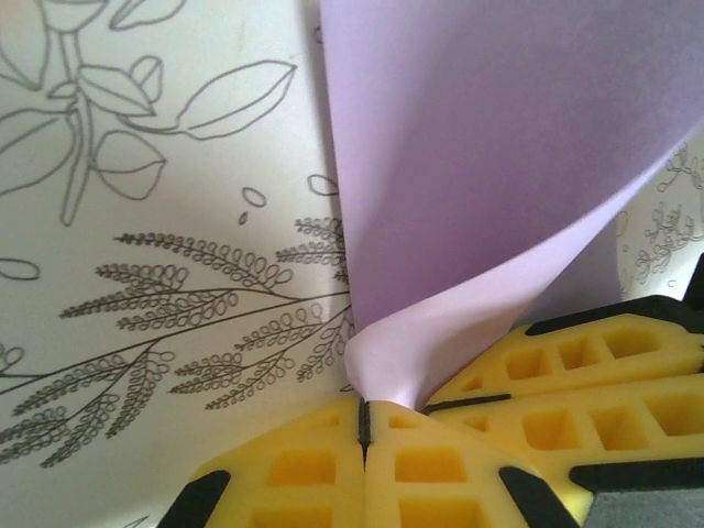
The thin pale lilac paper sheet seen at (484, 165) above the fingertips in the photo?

yes

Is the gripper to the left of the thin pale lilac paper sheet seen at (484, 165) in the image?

yes

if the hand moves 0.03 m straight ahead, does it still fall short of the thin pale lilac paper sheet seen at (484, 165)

no

